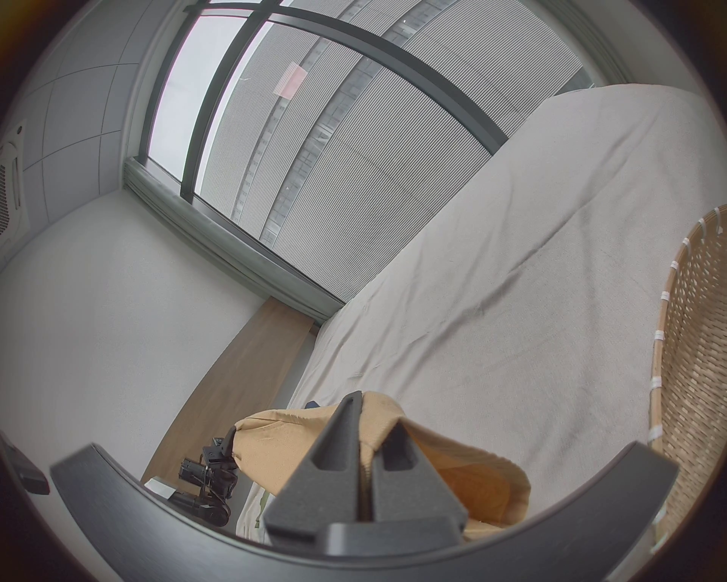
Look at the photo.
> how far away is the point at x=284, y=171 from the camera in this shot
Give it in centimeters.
About 104.1 centimeters from the camera.
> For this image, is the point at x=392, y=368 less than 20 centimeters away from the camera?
no
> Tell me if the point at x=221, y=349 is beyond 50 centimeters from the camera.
yes
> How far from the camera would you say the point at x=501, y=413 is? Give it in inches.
The point at x=501, y=413 sits about 7.3 inches away.
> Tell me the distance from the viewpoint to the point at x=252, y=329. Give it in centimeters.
It's about 116.9 centimeters away.
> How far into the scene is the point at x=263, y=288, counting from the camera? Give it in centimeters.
133.5 centimeters.
